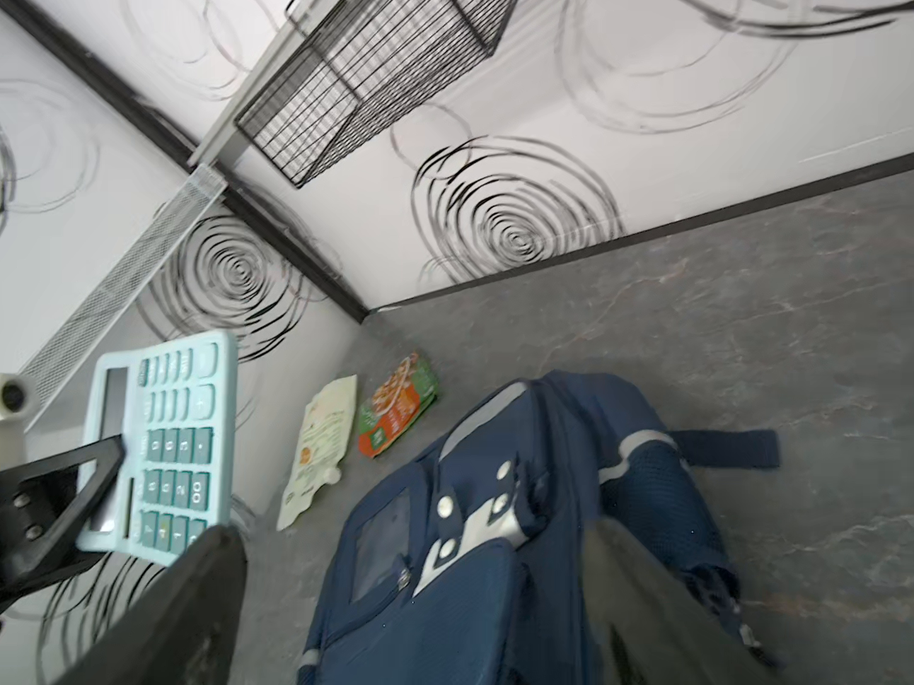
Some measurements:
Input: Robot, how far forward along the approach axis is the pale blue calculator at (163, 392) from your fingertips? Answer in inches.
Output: 6.7 in forward.
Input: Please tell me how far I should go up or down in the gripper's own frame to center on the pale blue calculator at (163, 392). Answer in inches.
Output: It's 4.2 in down in the gripper's frame.
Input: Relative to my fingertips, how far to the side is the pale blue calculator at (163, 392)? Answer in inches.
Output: Should be 5.9 in left.
